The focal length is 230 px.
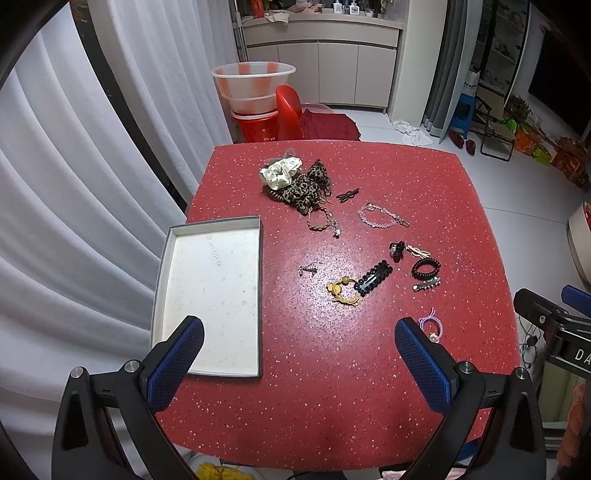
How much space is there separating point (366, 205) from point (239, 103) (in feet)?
3.31

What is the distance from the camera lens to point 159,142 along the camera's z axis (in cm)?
57.1

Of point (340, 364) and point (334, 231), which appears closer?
point (340, 364)

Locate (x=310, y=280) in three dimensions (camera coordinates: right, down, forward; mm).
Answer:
(22, 50, 411)

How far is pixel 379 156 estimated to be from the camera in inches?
21.91

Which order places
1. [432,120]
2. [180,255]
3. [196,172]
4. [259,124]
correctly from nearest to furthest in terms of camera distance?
[180,255] → [196,172] → [259,124] → [432,120]

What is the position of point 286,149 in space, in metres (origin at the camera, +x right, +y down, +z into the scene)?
(-0.029, -0.261, 0.540)

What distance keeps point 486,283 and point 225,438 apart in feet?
1.98

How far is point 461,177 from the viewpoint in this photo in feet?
1.69

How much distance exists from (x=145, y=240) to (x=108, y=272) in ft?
0.57

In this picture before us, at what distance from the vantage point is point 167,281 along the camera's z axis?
420mm

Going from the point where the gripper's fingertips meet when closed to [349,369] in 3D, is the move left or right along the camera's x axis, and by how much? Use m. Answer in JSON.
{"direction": "right", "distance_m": 0.085}

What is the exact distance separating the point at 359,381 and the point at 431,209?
0.41 m

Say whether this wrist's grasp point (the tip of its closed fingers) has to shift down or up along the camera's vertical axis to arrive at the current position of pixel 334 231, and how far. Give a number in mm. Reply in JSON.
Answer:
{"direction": "up", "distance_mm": 76}

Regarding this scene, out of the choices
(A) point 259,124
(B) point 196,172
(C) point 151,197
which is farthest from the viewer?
(A) point 259,124

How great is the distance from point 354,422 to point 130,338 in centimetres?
57.8

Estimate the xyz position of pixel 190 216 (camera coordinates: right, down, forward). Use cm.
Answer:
(-25.8, -8.6, 50.1)

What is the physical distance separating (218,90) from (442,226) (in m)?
1.21

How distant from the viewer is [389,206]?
476 millimetres

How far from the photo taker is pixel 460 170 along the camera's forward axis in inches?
20.85

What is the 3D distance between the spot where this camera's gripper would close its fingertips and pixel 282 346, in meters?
0.26

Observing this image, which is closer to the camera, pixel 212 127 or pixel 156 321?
pixel 156 321

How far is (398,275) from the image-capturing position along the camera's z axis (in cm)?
40.2

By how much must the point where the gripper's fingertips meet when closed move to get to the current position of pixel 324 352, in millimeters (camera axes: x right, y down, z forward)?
(44, 130, 220)

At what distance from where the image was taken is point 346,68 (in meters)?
1.27

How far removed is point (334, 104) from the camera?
63.64 inches
